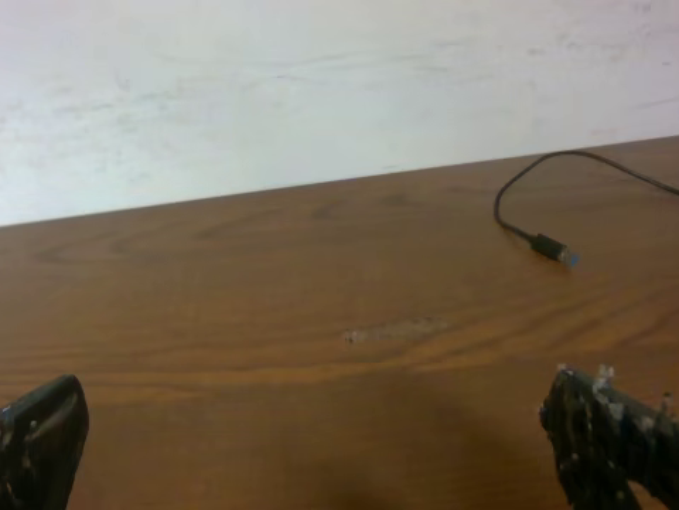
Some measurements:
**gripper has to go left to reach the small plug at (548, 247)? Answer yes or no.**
No.

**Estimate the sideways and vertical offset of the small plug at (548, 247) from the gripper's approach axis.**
Right by 215 mm / down by 95 mm.

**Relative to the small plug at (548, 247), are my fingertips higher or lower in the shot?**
Lower.

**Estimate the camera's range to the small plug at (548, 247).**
412 mm.

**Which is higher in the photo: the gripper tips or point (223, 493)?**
The gripper tips.

